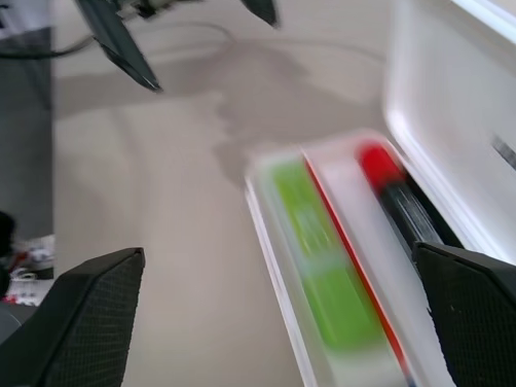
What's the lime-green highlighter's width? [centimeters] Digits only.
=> 2
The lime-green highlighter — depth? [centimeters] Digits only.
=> 17
